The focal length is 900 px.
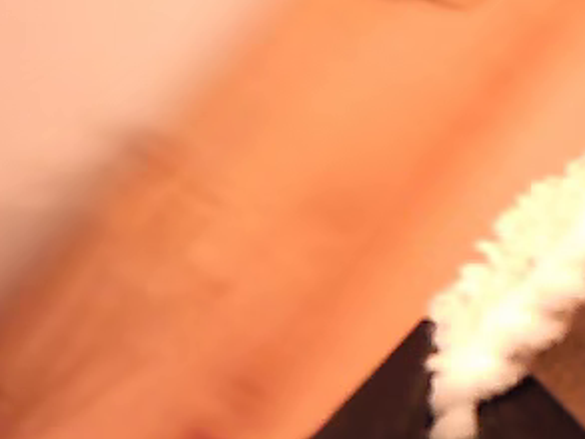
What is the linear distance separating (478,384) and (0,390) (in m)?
0.543

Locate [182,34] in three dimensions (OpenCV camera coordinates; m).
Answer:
(-0.072, -0.123, 0.607)

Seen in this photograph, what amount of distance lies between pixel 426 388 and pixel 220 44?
538mm

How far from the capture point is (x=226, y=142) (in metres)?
0.595

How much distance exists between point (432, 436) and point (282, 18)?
1.789ft

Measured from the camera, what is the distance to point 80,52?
22.88 inches

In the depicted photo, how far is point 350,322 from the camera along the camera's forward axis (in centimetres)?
46.4

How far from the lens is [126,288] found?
581 mm

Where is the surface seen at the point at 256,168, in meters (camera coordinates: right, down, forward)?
(-0.022, -0.032, 0.566)

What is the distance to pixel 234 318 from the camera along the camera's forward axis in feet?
1.688

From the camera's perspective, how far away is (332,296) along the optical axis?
1.572ft

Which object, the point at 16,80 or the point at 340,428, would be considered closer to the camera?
the point at 340,428

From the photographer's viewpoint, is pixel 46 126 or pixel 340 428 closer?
pixel 340 428

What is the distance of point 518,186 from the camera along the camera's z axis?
44.1 centimetres

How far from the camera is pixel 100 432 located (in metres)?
0.533

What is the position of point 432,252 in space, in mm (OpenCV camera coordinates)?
(70, 17, 454)

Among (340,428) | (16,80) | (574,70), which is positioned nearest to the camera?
(340,428)

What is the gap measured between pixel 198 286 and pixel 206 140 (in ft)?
0.367

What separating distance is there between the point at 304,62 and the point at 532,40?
6.45 inches

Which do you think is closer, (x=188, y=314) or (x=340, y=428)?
(x=340, y=428)

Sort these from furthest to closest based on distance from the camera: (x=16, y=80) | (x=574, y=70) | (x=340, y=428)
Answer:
(x=16, y=80) → (x=574, y=70) → (x=340, y=428)

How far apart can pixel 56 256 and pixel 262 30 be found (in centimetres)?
20.6

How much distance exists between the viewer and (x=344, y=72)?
22.09 inches
